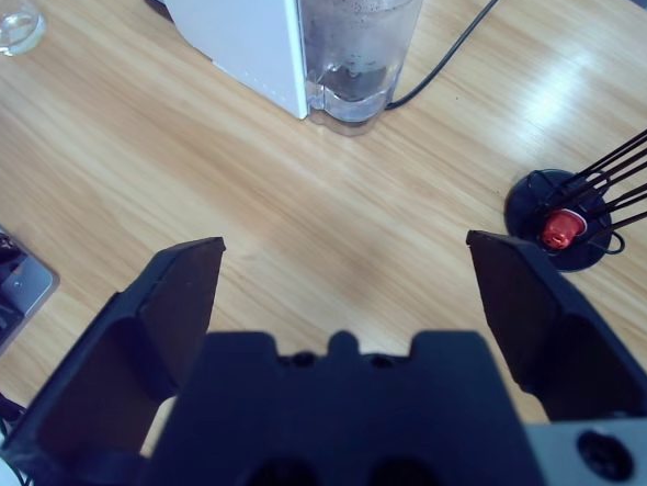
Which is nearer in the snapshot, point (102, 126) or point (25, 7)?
point (102, 126)

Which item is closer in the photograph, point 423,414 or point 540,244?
point 423,414

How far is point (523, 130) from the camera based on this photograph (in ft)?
1.170

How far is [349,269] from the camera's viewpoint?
1.044 feet

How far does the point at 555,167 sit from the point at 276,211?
305 mm

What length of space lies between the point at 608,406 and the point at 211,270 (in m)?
0.110

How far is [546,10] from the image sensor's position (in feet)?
1.308

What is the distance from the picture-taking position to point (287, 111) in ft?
1.182

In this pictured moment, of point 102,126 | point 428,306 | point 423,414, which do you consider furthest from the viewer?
point 102,126

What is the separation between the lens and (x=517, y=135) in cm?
35.5

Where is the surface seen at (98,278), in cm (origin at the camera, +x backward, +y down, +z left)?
(-31.8, 3.3, 21.2)

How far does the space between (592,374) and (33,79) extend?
53.6cm

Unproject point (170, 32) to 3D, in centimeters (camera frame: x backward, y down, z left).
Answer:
(-39.2, -24.3, 17.6)

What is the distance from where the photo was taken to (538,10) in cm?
39.9

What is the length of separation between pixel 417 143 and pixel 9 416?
1.518 ft

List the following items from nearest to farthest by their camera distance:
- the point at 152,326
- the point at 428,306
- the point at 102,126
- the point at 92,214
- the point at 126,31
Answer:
1. the point at 152,326
2. the point at 428,306
3. the point at 92,214
4. the point at 102,126
5. the point at 126,31

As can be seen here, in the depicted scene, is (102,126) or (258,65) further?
(102,126)

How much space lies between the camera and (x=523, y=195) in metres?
0.329

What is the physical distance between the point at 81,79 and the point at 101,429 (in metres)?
0.442

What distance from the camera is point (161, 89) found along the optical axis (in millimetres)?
372

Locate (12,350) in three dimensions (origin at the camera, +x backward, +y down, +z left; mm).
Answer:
(-301, 98, 283)

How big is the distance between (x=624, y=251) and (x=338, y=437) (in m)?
0.418

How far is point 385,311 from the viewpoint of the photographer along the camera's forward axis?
1.008 ft
